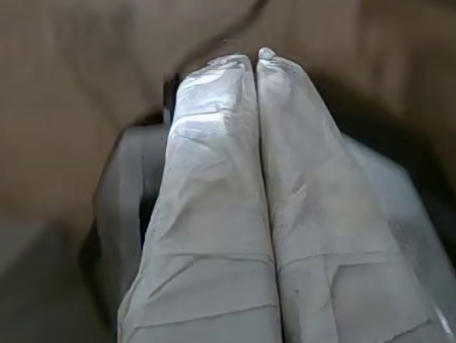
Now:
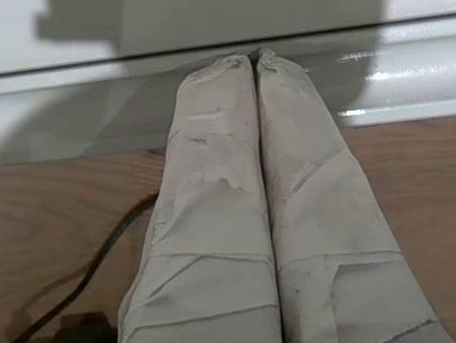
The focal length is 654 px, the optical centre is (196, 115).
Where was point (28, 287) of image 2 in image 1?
[208, 40]
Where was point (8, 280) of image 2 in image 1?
[192, 35]
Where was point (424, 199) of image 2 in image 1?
out of view
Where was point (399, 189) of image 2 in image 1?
out of view
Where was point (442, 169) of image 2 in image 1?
out of view
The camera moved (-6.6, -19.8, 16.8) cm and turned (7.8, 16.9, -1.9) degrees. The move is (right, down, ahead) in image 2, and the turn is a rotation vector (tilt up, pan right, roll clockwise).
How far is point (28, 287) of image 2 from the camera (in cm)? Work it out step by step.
Same point in image 1: (208, 40)
Lens distortion: small
Without the rotation = (208, 40) rotated by (-7.8, -16.9, 1.9) degrees = (12, 126)
Parallax in y = 126 - 287 = -161 px
Pixels from centre = 126 - 115 = 11 px
Depth = (focal length · move down - pixels from centre · move ahead) / parallax = (654 · (-19.8) - 11 · 16.8) / (-161) = (-12949.2 - 184.8) / (-161) = -13134 / (-161) = 81.6 cm
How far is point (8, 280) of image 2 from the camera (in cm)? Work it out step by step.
Same point in image 1: (192, 35)
Lens distortion: small
Without the rotation = (192, 35) rotated by (-7.8, -16.9, 1.9) degrees = (-5, 120)
Parallax in y = 120 - 280 = -160 px
Pixels from centre = 120 - 115 = 5 px
Depth = (focal length · move down - pixels from centre · move ahead) / parallax = (654 · (-19.8) - 5 · 16.8) / (-160) = (-12949.2 - 84) / (-160) = -13033.2 / (-160) = 81.5 cm
